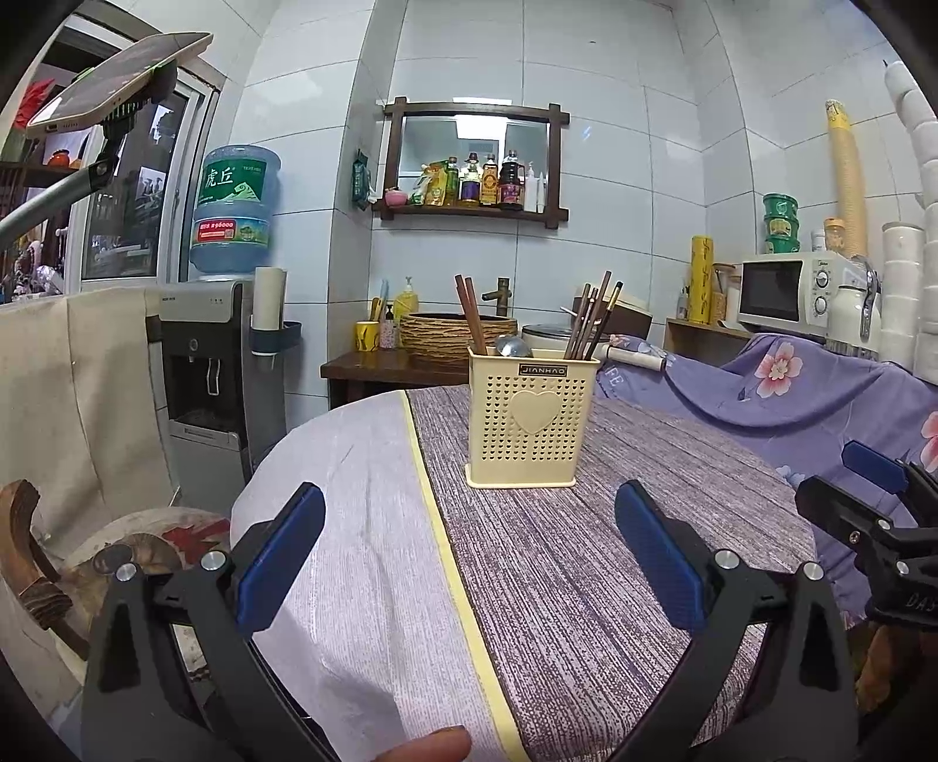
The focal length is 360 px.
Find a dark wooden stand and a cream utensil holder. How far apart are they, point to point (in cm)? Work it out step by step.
Dark wooden stand: pixel (356, 377), depth ≈ 100.7 cm
Cream utensil holder: pixel (529, 411), depth ≈ 38.0 cm
Difference in the image plane ≈ 38.9 cm
Depth difference = 100.7 − 38.0 = 62.7 cm
Total distance = √(difference in the image plane² + depth difference²) = √(38.9² + 62.7²) = 73.8 cm
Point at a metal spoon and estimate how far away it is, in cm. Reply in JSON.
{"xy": [506, 345], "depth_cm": 41.4}
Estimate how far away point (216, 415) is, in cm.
83.2
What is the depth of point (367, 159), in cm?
113.8
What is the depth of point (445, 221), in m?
1.335
